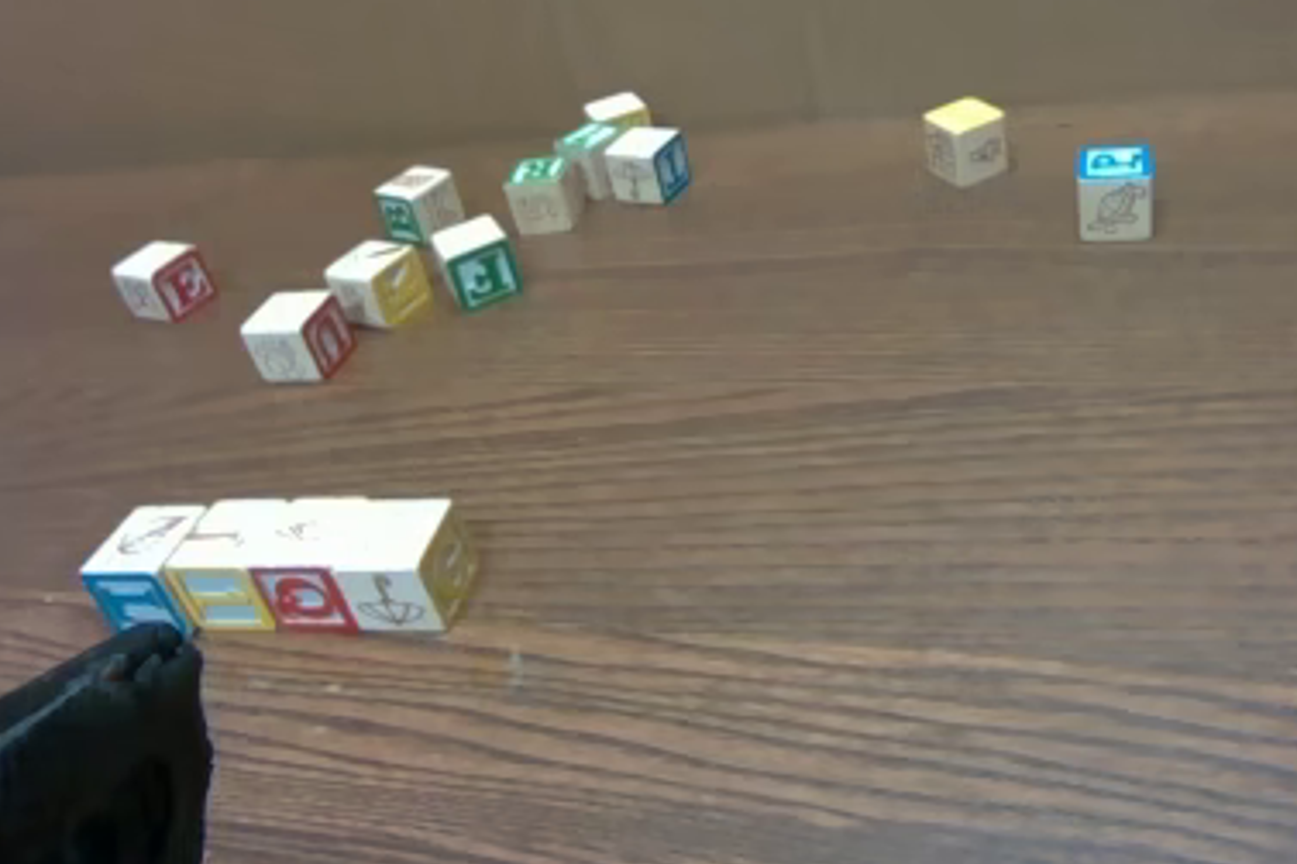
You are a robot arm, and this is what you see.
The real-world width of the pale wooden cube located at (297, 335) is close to 4 centimeters.
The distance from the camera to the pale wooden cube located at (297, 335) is 47 centimeters.
